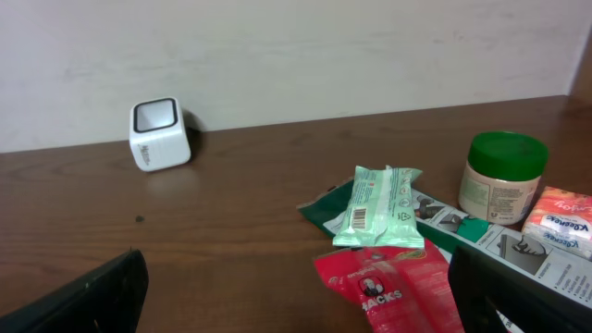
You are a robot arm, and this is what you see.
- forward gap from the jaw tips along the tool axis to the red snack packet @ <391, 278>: 4 inches.
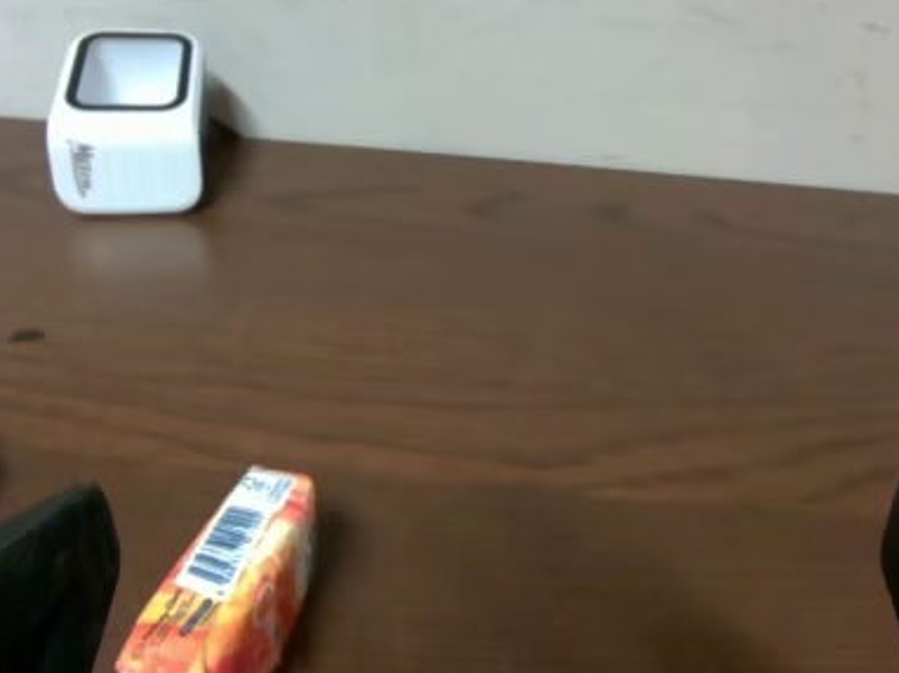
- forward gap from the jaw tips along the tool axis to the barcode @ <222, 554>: 3 inches.
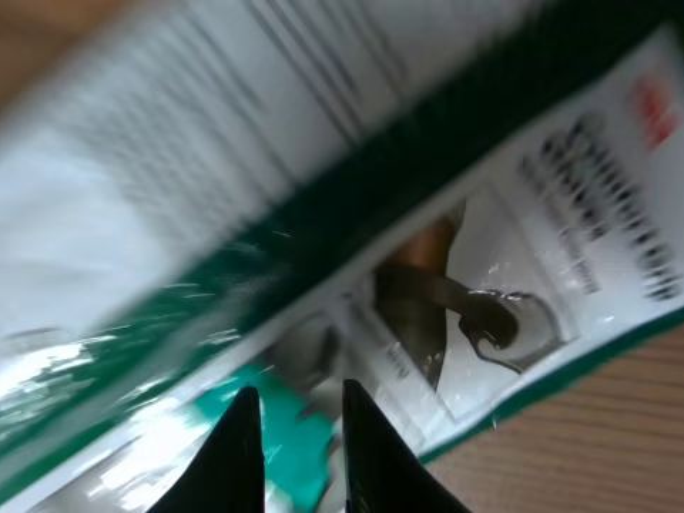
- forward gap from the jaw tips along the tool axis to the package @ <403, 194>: 2 inches.
